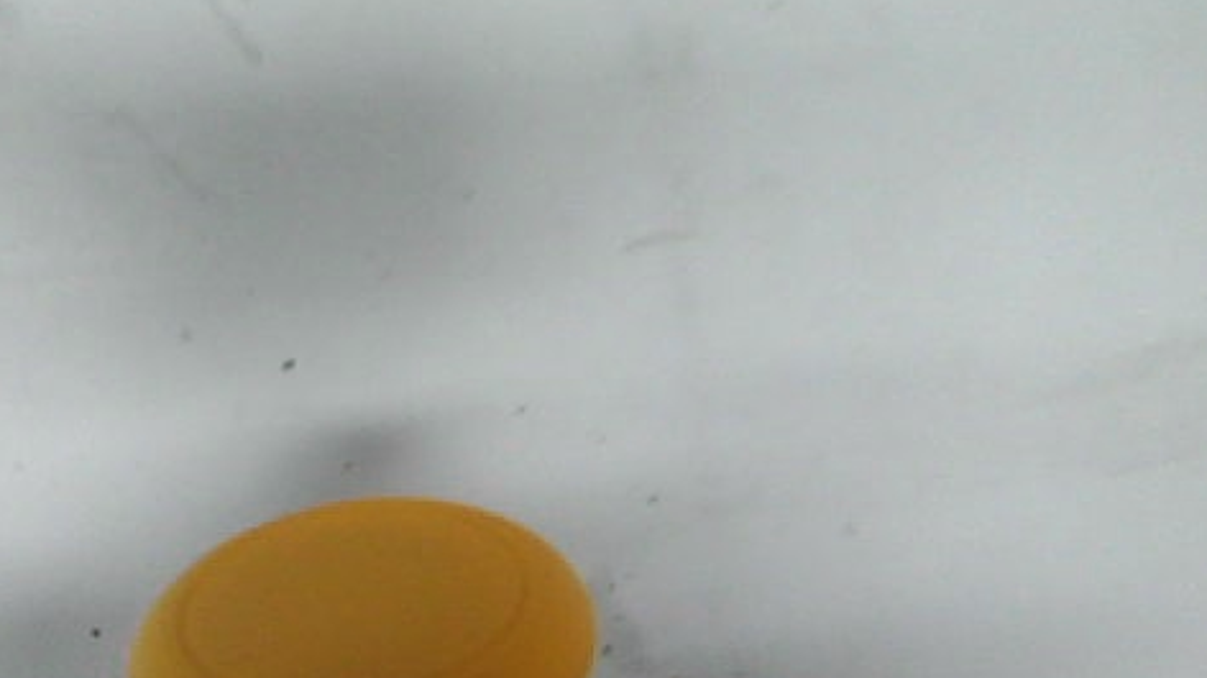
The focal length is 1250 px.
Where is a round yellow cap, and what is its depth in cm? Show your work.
Position in the image: (361, 656)
Edges: (131, 661), (591, 661)
Apparent size = 591 − 131 = 460 px
Physical size ≈ 3.8 cm
Depth = focal length × physical size ÷ apparent size = 1250 × 3.8 ÷ 460 = 10.3 cm
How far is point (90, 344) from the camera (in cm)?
16.5
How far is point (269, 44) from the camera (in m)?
0.160
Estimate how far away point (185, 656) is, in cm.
10.1
